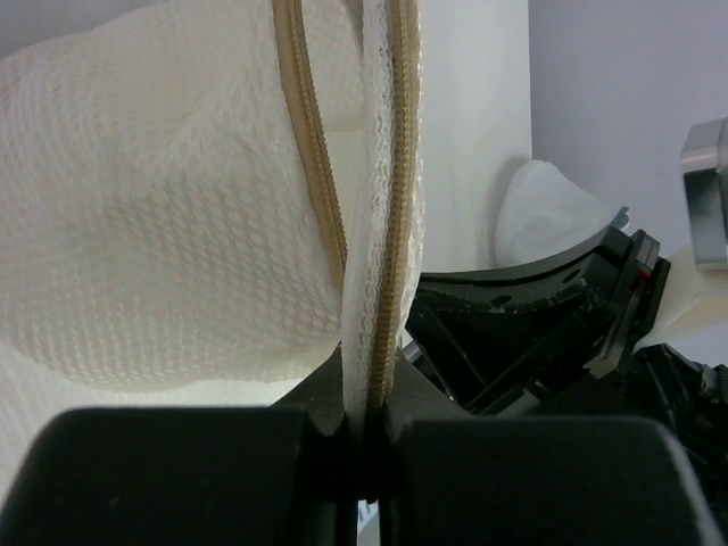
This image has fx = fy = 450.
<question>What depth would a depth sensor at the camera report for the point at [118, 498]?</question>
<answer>31 mm.</answer>
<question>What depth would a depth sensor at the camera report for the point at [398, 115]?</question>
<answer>76 mm.</answer>
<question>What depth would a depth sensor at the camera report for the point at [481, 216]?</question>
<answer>523 mm.</answer>
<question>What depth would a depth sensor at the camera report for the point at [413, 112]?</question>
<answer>76 mm.</answer>
